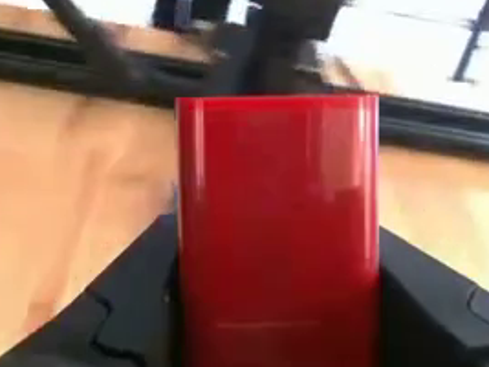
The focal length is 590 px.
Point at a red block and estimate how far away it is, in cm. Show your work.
Pixel: (279, 153)
Opposite edges: (180, 281), (378, 279)
Apparent span = √((378 − 180)² + (281 − 279)²) = 198 px
True span ≈ 2.7 cm
Depth = focal length × true span ÷ apparent span = 590 × 2.7 ÷ 198 = 8.0 cm
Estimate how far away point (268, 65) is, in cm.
54.4
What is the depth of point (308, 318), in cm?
7.9
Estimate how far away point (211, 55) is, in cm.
61.7
